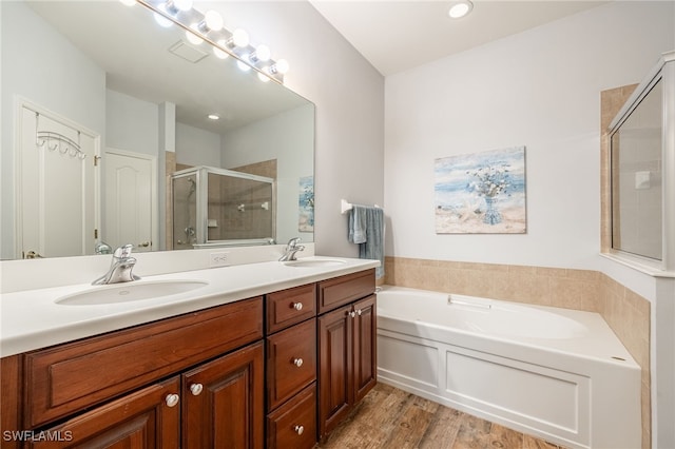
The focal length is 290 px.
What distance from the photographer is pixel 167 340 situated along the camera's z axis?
74 cm

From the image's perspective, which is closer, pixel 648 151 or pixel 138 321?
pixel 138 321

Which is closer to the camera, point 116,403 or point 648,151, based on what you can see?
point 116,403

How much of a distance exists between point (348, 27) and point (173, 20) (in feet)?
4.67

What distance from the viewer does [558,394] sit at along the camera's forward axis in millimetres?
1443

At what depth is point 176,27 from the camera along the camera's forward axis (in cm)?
129

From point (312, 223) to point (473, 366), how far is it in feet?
4.36

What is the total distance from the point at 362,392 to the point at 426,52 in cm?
272

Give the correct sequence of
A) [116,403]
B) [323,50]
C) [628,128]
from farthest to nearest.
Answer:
[323,50]
[628,128]
[116,403]

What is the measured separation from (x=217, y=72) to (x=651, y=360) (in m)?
2.39

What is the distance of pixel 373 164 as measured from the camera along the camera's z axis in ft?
9.04

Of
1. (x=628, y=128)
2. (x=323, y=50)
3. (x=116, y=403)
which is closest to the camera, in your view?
(x=116, y=403)

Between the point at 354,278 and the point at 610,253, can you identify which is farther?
the point at 610,253

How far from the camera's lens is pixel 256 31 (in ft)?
5.44

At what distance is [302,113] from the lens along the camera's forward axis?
6.43 ft

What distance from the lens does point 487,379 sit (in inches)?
64.6

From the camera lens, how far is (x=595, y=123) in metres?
2.02

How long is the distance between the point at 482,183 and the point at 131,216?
2.43 meters

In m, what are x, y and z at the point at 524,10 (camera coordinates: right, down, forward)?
(1.34, -1.54, 2.04)

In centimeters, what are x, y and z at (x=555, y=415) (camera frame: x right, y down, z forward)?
(111, 98, 146)

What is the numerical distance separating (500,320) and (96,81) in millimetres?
2767

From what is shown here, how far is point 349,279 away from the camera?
4.93ft

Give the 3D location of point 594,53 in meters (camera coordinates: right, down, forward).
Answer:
(1.82, -1.22, 2.03)
